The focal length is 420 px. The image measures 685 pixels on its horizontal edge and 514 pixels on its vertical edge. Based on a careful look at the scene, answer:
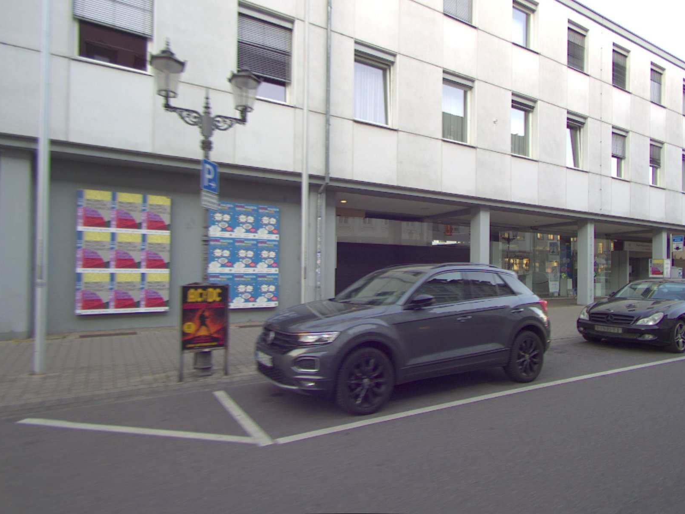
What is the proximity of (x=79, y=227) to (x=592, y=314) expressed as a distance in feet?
35.3

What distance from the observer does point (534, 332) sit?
5.81 meters

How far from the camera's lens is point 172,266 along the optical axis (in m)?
10.0

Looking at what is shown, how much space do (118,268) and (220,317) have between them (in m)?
4.61

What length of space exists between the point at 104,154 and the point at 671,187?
24.3 m

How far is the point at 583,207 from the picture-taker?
54.9ft

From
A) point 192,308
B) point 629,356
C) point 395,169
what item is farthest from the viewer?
point 395,169

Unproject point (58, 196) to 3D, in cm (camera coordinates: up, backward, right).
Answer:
(121, -897, -589)

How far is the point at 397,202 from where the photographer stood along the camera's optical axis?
14.3 metres

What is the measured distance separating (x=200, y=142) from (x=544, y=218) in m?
16.4

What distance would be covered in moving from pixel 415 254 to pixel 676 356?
992cm

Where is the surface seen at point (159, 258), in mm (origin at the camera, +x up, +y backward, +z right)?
(-42, -9731, -4132)

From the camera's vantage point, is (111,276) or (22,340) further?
(111,276)

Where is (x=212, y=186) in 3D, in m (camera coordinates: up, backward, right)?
(0.98, -6.17, -1.88)

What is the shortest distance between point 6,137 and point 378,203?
987 centimetres

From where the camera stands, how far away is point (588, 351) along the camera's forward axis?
7.61m

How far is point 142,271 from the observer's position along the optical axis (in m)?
9.59

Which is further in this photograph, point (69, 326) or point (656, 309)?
point (69, 326)

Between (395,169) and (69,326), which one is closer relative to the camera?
(69,326)

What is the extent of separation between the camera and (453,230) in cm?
2353

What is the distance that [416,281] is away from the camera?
192 inches

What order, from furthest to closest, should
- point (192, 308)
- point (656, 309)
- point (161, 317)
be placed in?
1. point (161, 317)
2. point (656, 309)
3. point (192, 308)

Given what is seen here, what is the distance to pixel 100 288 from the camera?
9181 millimetres
